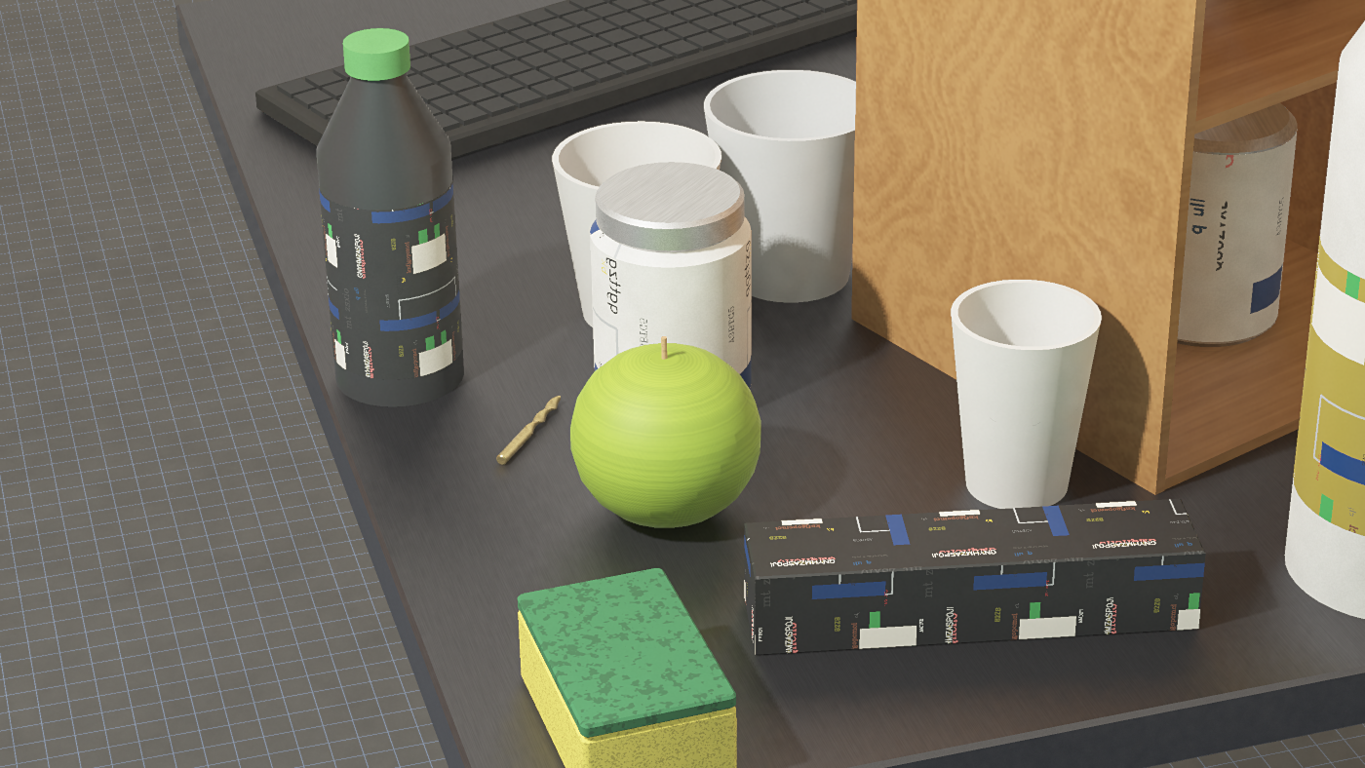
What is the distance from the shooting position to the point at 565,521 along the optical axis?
4.091ft

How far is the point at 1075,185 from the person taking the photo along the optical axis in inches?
48.76

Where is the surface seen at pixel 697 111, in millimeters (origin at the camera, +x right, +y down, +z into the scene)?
(9, -159, 1633)

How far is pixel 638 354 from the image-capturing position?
122.3cm

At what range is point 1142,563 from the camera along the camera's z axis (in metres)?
1.148

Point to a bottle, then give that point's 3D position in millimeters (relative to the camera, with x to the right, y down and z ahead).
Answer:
[389, 232], at (-135, -70, 1292)

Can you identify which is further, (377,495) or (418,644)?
(377,495)

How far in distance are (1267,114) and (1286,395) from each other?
135 mm

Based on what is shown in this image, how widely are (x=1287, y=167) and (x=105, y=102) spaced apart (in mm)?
2286

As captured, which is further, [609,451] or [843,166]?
[843,166]

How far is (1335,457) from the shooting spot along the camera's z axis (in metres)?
1.149

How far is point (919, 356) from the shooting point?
1.372m

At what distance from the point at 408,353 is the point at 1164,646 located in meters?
0.389

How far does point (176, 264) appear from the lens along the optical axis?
9.860 feet

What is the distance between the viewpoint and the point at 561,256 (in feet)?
4.833

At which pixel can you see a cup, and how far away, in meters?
(1022, 387), 1.210 meters

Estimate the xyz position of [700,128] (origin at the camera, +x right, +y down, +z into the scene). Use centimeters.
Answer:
(1.0, -14.7, 161.3)

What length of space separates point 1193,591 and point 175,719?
4.299ft

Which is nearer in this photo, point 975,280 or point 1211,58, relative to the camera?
point 1211,58
